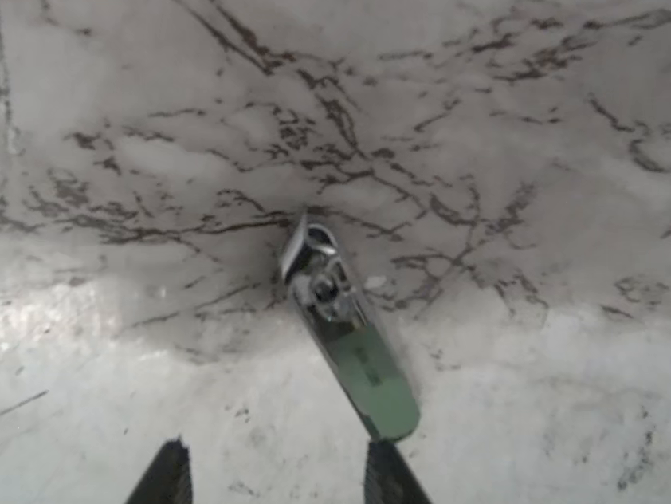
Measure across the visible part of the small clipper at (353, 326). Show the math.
True size ≈ 1.2 cm
Edges: (318, 345), (372, 317)
Size in pixels = sqrt((372 - 318)^2 + (345 - 317)^2) = 61 px
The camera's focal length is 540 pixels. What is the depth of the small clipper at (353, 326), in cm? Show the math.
Depth = focal length * true size / size in pixels = 540 * 1.2 / 61 = 10.6 cm
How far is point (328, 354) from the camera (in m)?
0.112
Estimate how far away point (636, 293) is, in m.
0.124
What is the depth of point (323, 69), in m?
0.098
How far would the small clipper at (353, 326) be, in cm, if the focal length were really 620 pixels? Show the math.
Depth = focal length * true size / size in pixels = 620 * 1.2 / 61 = 12.2 cm
